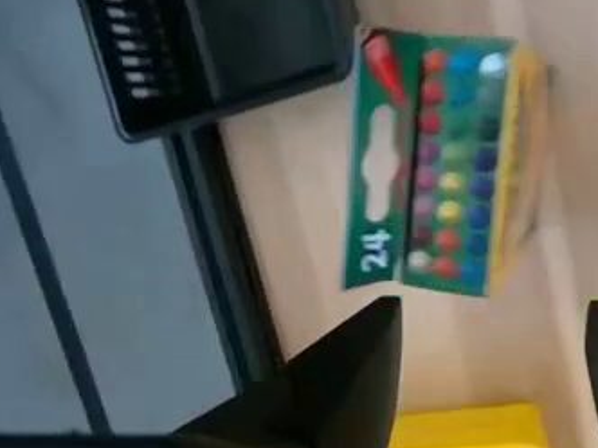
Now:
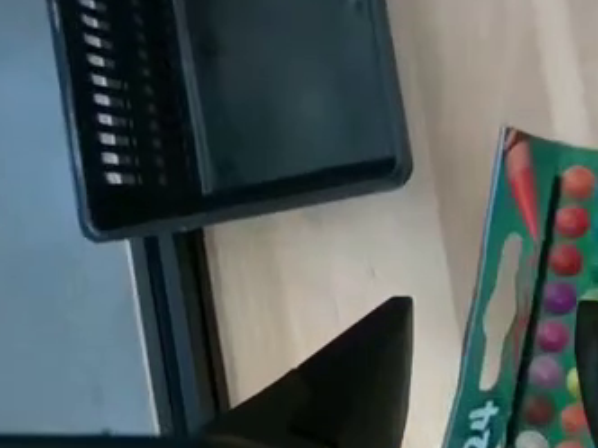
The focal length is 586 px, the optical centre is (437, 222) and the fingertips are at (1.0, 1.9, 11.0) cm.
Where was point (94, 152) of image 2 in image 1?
[118, 73]
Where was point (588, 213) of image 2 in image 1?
[442, 85]
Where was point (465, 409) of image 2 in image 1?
[356, 234]
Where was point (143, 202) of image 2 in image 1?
[161, 109]
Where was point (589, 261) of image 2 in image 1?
[446, 122]
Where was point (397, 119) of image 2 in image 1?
[338, 27]
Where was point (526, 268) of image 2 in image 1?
[402, 132]
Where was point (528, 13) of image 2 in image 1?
out of view
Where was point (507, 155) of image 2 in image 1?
[364, 48]
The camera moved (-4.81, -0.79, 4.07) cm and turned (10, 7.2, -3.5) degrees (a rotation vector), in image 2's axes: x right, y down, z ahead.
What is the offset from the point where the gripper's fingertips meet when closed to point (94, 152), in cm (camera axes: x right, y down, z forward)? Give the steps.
Same point in image 1: (118, 73)
Lens distortion: small
Without the rotation = (118, 73) rotated by (-10, -7.2, 3.5) degrees = (35, 149)
Shift in x = 35 - 94 = -59 px
Pixels from centre = 35 - 437 = -402 px
Depth = (focal length × move right - pixels from centre × move ahead) / shift = (586 × (-4.81) - (-402) × 4.07) / (-59) = (-2818.66 - (-1636.14)) / (-59) = -1182.52 / (-59) = 20.0 cm
Right of the camera = (x - centre x) × depth / focal length = (94 - 437) × 20.0 / 586 = -11.7 cm
Down from the camera = (y - centre y) × depth / focal length = (152 - 222) × 20.0 / 586 = -2.4 cm
Offset = (right, down, depth) - fingertips = (-11.7, -2.4, 20.0) - (1.0, 1.9, 11.0) = (-12.7, -4.3, 9.0) cm
Between the fingers? no
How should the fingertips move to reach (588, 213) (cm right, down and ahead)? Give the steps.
Same point in image 1: (442, 85)
Lens distortion: small
Without the rotation = (442, 85) rotated by (-10, -7.2, 3.5) degrees = (374, 188)
Shift in x = 374 - 588 = -214 px
Pixels from centre = 374 - 437 = -63 px
Depth = (focal length × move right - pixels from centre × move ahead) / shift = (586 × (-4.81) - (-63) × 4.07) / (-214) = (-2818.66 - (-256.41)) / (-214) = -2562.25 / (-214) = 12.0 cm
Right of the camera = (x - centre x) × depth / focal length = (588 - 437) × 12.0 / 586 = 3.1 cm
Down from the camera = (y - centre y) × depth / focal length = (213 - 222) × 12.0 / 586 = -0.2 cm
Offset = (right, down, depth) - fingertips = (3.1, -0.2, 12.0) - (1.0, 1.9, 11.0) = (2.1, -2.1, 1.0) cm
Between the fingers? no
